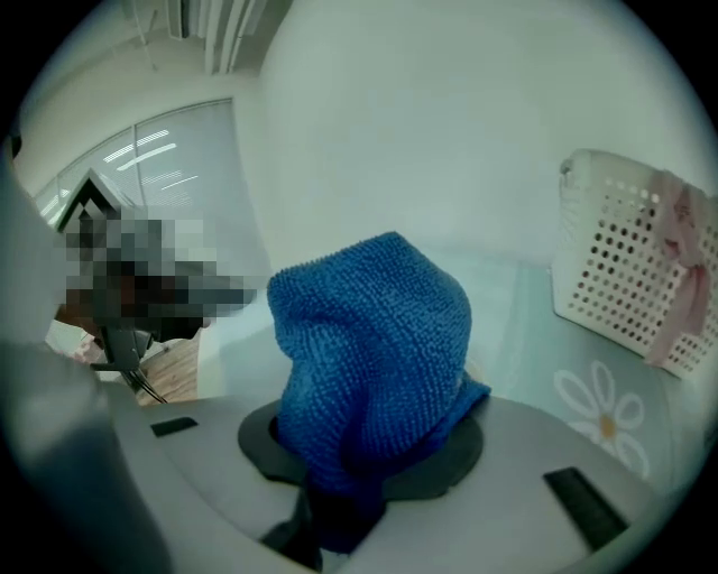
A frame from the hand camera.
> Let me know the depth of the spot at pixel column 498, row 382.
The depth is 0.129 m.
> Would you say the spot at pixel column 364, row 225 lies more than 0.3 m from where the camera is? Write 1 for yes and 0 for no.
1
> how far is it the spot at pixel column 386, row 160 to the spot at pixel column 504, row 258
I get 0.474 m.
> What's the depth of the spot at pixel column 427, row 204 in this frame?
Close to 0.463 m.
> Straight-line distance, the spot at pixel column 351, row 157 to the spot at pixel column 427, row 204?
About 0.400 m.
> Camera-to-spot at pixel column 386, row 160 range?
It's 0.498 m away.
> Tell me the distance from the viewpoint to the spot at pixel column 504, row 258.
Approximately 0.339 m.
